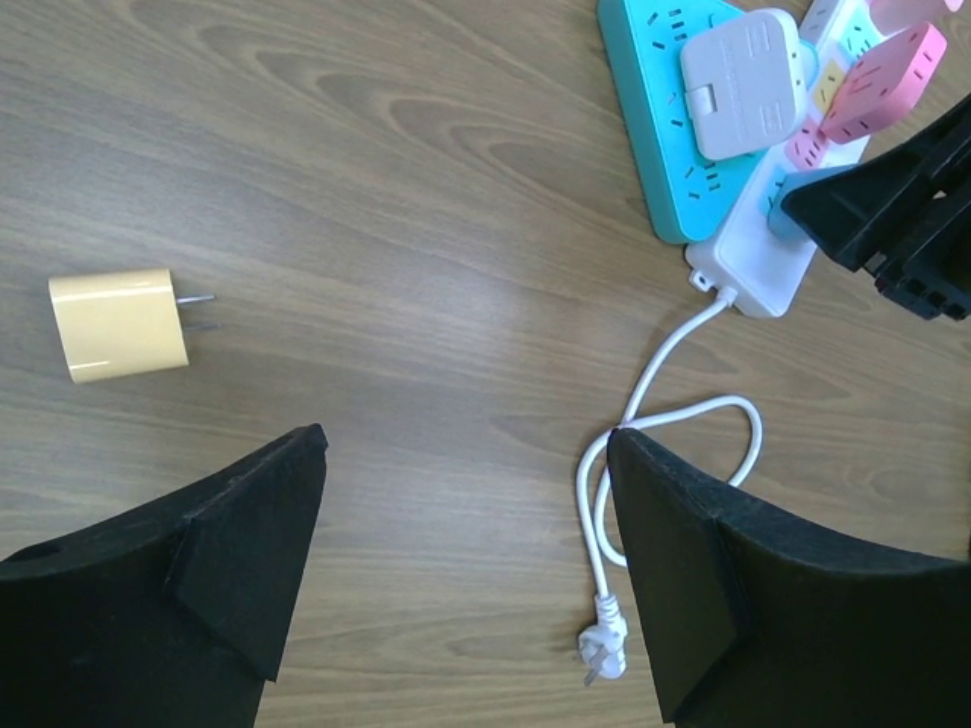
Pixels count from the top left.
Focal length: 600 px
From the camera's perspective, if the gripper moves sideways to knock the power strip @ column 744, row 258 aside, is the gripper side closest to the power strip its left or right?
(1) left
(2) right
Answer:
2
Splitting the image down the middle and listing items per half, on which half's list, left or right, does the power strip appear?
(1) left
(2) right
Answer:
2
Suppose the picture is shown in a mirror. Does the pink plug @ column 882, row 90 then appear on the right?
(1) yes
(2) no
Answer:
2
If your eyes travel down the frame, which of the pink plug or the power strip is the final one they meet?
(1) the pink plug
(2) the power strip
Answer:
2
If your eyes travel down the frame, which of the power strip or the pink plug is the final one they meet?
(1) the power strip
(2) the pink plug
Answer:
1
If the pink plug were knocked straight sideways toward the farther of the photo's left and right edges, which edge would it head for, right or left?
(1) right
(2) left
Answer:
2
